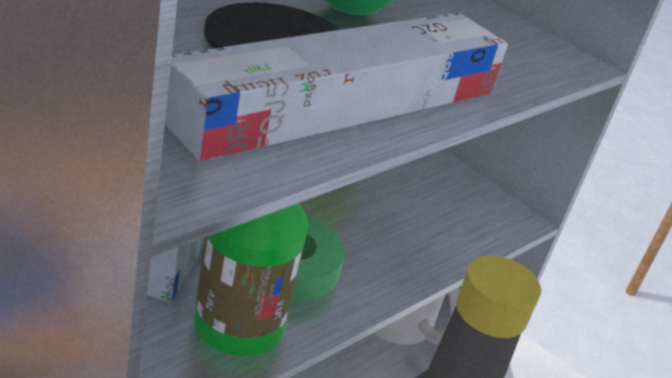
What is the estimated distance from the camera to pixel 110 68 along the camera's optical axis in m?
0.32

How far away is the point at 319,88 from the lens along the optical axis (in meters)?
0.42

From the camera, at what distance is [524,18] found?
638 millimetres

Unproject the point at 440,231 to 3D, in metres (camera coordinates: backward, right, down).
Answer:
(-0.632, 0.077, 0.032)

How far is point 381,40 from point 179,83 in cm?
12.6

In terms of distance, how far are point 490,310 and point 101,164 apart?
167mm

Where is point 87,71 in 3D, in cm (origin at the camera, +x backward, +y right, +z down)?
(-33.5, -9.9, -4.7)

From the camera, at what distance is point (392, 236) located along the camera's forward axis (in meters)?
0.62

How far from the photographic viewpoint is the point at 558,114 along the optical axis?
639 mm

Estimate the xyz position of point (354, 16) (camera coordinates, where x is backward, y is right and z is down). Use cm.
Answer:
(-58.1, 1.2, -11.8)

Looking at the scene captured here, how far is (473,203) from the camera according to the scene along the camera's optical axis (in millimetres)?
672

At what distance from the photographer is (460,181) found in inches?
27.36

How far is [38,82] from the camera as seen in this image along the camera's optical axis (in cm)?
37.2

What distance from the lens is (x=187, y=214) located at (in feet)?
1.21

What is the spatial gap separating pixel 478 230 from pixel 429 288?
0.09 metres
